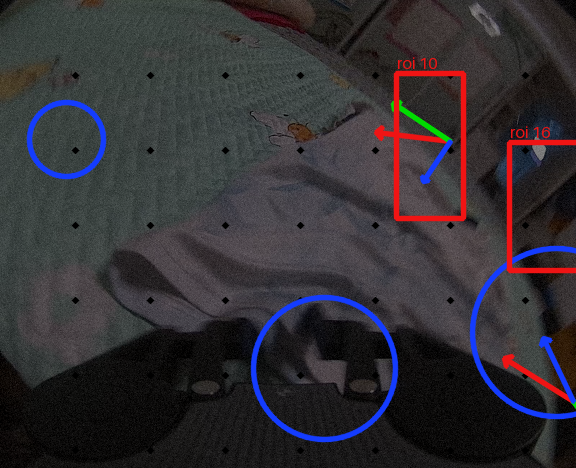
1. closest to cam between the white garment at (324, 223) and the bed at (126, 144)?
bed
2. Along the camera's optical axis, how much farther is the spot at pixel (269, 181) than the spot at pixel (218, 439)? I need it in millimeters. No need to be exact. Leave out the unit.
183
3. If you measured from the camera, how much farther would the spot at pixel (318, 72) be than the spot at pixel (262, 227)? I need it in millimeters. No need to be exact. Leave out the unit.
436
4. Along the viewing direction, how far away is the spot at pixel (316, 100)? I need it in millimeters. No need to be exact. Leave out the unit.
459
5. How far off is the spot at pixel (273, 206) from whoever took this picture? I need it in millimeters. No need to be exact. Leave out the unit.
207
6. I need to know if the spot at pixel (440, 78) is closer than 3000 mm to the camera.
Yes.
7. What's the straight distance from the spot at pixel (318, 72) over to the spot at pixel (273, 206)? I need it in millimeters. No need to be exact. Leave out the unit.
615
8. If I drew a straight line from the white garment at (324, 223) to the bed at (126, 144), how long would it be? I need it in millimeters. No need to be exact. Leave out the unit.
176
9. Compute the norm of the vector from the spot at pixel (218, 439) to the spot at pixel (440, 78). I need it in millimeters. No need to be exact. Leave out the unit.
2624
